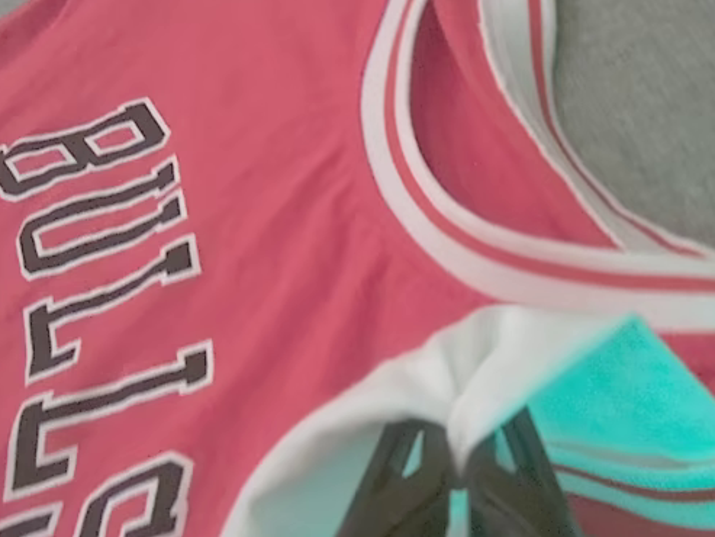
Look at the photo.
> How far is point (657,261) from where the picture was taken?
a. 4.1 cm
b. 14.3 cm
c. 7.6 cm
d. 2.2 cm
b. 14.3 cm
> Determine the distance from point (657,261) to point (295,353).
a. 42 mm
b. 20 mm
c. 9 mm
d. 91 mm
d. 91 mm
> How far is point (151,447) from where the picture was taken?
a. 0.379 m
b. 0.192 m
b. 0.192 m
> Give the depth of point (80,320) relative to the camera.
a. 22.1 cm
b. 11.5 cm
a. 22.1 cm
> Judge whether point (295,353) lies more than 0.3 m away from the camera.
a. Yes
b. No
b. No
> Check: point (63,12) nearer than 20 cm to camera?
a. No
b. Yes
a. No
